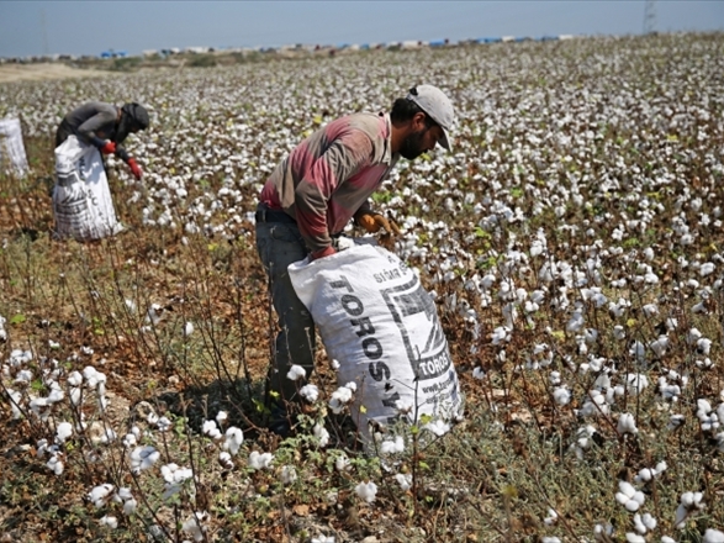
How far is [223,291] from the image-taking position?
5.33m

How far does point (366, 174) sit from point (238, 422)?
1.39 metres

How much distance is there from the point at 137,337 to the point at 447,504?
2466 mm

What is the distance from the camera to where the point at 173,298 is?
517 centimetres

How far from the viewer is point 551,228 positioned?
5.98 meters

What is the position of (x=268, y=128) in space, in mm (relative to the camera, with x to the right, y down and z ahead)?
(-1408, -2140, 10941)

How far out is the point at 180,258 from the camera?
19.9 feet

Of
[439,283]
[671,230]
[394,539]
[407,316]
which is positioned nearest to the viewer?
[394,539]

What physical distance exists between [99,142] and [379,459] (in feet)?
15.6

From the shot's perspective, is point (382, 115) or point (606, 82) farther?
point (606, 82)

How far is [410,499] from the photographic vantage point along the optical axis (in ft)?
9.49

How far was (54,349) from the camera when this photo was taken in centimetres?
417

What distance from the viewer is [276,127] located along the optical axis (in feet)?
35.9

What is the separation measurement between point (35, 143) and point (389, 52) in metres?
26.4

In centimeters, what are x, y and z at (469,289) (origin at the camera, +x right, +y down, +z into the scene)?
(60, 10, 405)

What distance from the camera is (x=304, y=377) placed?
116 inches

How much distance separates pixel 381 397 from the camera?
3197 millimetres

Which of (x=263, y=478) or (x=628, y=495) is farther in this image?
(x=263, y=478)

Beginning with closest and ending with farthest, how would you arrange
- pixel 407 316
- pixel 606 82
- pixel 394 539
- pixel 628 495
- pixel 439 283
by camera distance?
pixel 628 495, pixel 394 539, pixel 407 316, pixel 439 283, pixel 606 82

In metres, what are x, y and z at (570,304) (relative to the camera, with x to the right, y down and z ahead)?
(1.27, 0.20, 4.41)

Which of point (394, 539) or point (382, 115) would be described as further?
point (382, 115)

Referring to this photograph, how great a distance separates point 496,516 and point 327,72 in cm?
2207

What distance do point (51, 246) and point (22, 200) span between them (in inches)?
63.2
